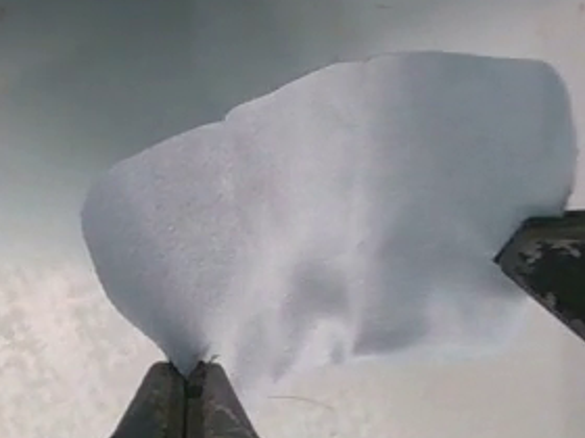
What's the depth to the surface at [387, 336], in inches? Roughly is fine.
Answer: 7
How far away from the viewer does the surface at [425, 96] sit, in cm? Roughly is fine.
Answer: 18
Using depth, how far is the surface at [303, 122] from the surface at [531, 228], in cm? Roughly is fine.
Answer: 6
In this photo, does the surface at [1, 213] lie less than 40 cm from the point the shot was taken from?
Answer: Yep
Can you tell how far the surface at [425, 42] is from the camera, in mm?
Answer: 247
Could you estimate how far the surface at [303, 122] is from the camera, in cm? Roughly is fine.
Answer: 16
